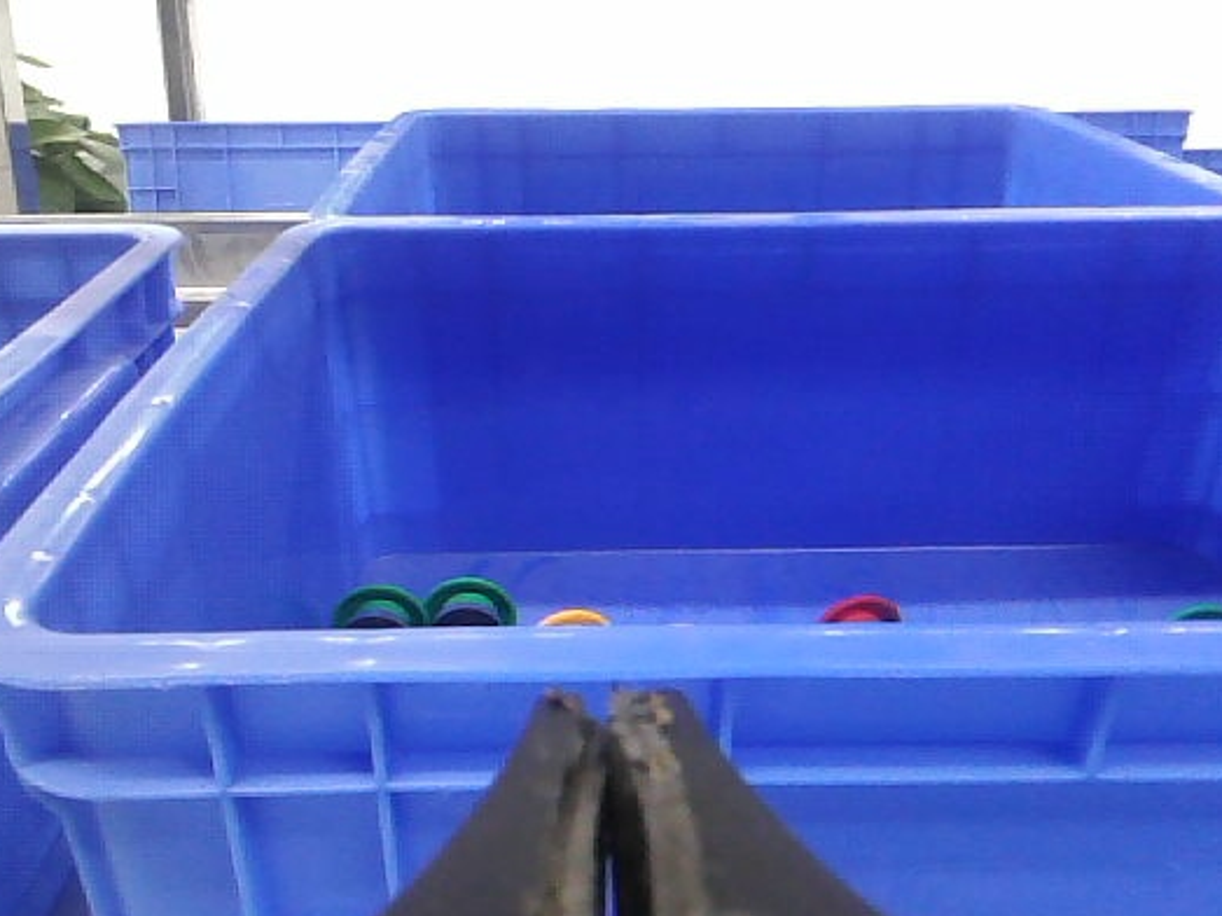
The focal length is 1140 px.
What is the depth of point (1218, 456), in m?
0.522
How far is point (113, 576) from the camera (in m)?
0.260
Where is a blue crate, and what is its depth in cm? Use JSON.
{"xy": [618, 162], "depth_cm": 78.9}
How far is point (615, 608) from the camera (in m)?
0.507
